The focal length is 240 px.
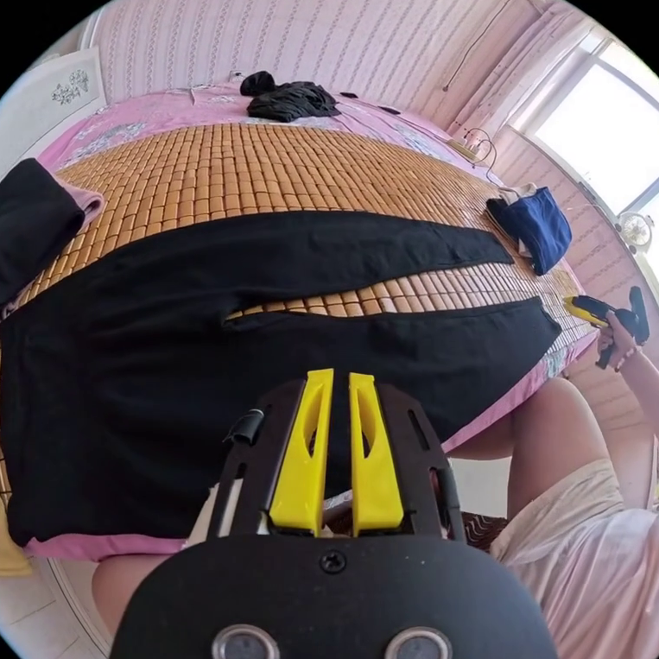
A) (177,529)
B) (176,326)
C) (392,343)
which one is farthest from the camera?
(392,343)

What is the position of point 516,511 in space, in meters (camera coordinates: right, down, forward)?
(0.313, 0.288, 0.248)

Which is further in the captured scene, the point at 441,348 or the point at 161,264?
the point at 441,348

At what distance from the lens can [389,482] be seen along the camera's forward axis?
62 millimetres

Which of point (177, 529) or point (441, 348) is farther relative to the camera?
point (441, 348)

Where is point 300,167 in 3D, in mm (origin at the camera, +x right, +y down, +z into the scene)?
(-68, -370, 496)

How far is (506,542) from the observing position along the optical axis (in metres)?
0.199

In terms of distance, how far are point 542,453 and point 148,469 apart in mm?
582

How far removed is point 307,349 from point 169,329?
0.154 meters

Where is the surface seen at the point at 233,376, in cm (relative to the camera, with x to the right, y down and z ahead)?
(-9.7, 4.4, 23.2)

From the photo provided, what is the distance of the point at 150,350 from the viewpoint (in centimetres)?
21.7

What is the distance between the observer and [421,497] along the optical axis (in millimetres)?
57

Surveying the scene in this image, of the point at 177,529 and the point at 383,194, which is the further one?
the point at 383,194

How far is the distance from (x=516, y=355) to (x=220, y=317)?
1.651 ft

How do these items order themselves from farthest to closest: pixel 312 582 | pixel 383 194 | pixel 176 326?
pixel 383 194 → pixel 176 326 → pixel 312 582

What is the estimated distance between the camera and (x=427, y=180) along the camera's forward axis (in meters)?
0.678

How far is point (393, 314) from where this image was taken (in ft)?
1.098

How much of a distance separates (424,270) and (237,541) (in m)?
0.449

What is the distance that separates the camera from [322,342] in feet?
0.914

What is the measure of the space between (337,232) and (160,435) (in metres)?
0.370

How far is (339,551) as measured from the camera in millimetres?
40

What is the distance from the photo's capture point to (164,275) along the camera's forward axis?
0.861ft

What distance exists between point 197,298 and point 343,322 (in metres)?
0.174
